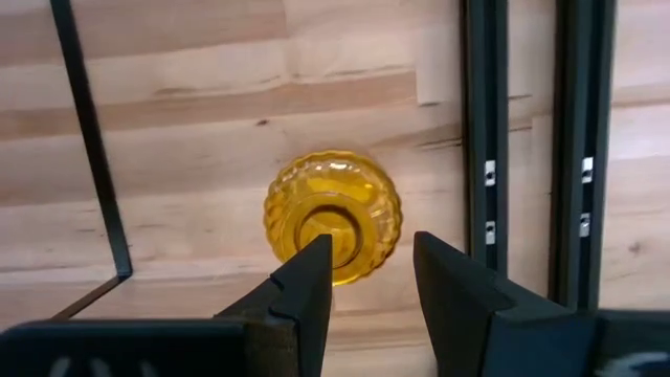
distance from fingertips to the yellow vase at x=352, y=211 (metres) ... 0.03
